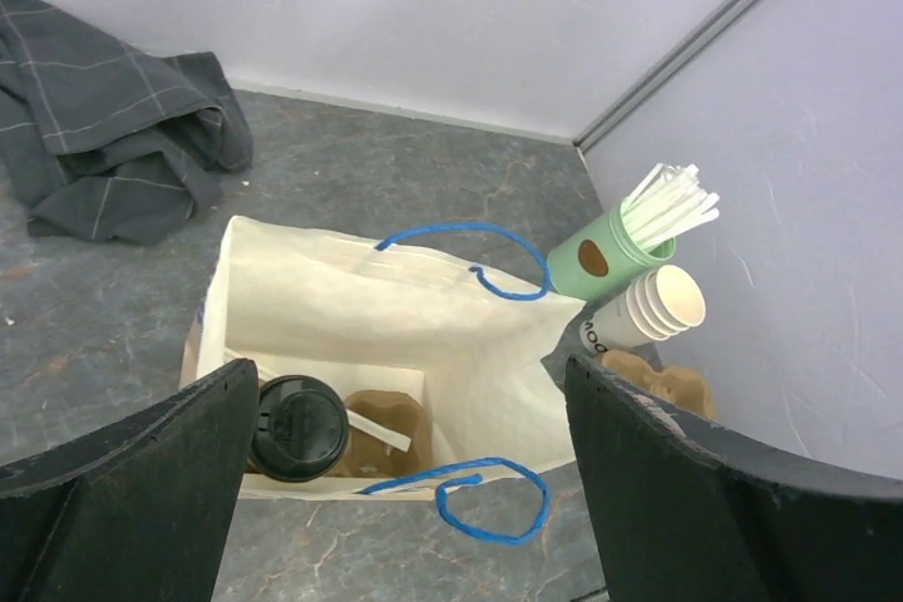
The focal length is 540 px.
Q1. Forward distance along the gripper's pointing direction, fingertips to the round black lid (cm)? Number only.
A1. 12.6

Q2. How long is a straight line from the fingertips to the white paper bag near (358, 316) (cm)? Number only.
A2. 32.9

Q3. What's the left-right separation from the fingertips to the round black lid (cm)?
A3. left 9.0

